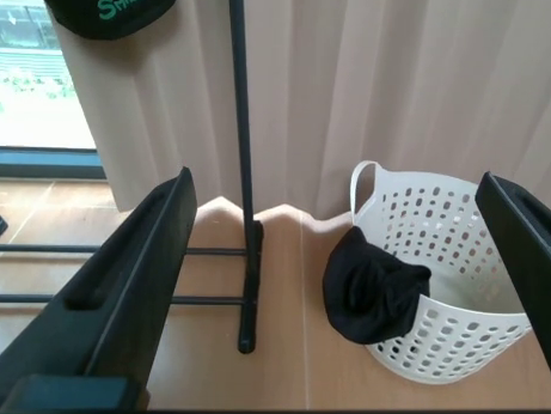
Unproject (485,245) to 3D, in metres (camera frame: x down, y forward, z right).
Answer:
(0.092, 0.864, 0.496)

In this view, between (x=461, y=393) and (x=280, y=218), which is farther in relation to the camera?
(x=280, y=218)

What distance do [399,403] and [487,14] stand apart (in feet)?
2.814

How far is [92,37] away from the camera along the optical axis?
74.5 centimetres

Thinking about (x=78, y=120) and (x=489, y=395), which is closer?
(x=489, y=395)

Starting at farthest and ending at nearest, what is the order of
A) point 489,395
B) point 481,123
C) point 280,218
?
1. point 280,218
2. point 481,123
3. point 489,395

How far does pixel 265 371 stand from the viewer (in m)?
0.838

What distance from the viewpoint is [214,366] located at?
0.849m

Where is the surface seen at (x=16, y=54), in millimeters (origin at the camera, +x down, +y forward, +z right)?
(-436, 1156, -736)

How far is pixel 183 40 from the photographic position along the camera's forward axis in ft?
2.978

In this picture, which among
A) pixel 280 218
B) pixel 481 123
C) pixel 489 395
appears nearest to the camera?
pixel 489 395

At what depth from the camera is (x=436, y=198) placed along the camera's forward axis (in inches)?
34.98

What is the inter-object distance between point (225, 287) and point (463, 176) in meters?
0.728

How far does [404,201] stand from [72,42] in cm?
83.2

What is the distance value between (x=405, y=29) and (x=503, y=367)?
2.632 feet

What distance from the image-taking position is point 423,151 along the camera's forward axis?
3.323ft

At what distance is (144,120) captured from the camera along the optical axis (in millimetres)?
1021

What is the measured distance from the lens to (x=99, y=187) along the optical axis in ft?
4.231

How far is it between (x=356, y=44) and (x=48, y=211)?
100.2cm

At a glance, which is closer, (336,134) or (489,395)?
(489,395)

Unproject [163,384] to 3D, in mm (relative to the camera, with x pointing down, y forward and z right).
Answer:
(368, 818, -229)

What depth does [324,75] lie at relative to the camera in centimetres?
91.0

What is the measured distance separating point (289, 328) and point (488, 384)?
460 mm
